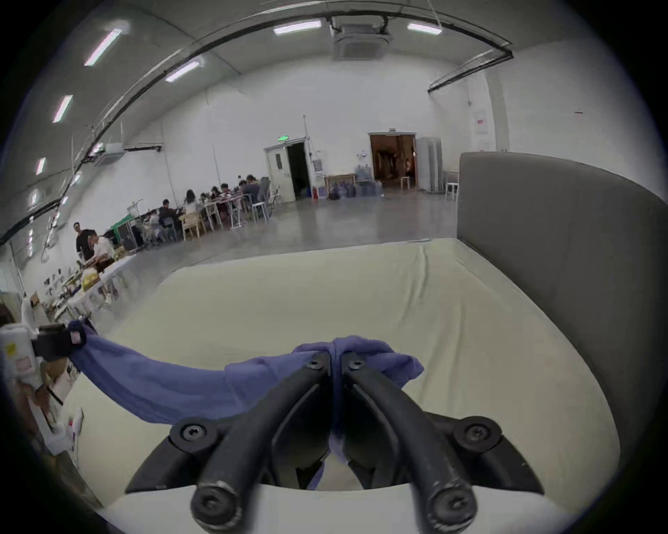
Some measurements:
From the camera's viewpoint, is the surface at x=248, y=344 closer in than the surface at x=382, y=247? Return a boolean.
True
Depth of the surface at x=424, y=173 minus depth of the surface at x=465, y=298, in millimetres? Digits only.
4898
Is the surface at x=329, y=326 further away from the camera than the surface at x=203, y=170? Return a boolean.
False
14000 mm — is the surface at x=291, y=170 closer than that to the camera? Return a boolean.
True
